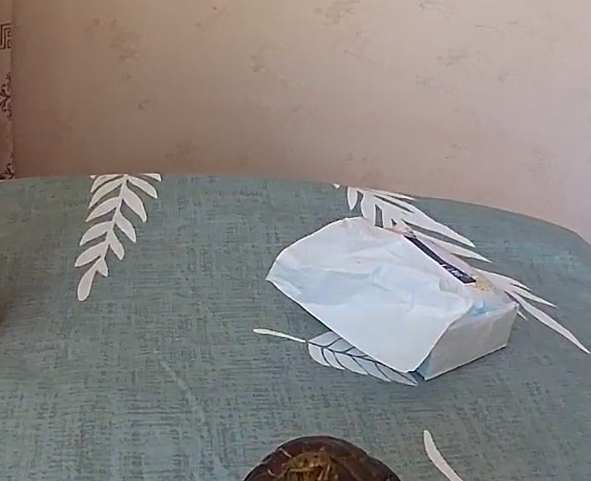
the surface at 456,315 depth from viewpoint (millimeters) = 311
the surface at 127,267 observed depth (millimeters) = 395
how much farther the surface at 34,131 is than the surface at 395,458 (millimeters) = 705
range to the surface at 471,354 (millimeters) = 350
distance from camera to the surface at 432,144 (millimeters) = 1129
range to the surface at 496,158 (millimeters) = 1165
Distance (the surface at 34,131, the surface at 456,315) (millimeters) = 955
